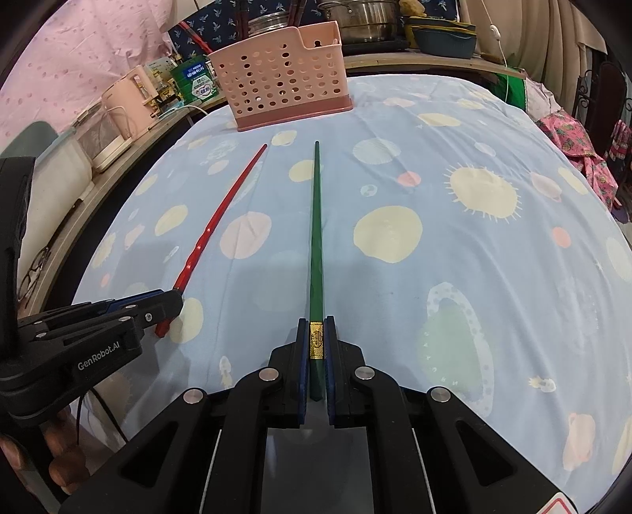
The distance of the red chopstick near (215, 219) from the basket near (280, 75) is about 23.1 centimetres.
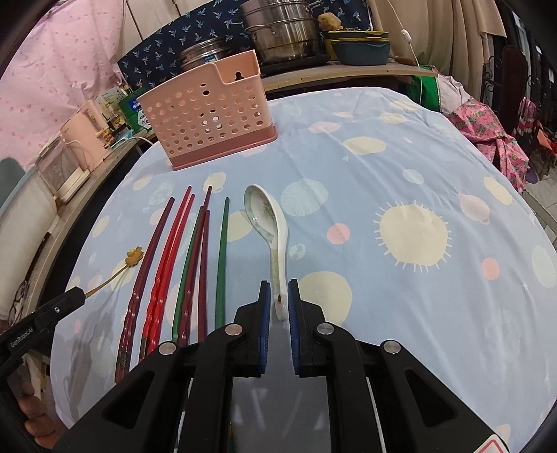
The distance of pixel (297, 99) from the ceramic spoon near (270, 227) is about 38.3 centimetres.
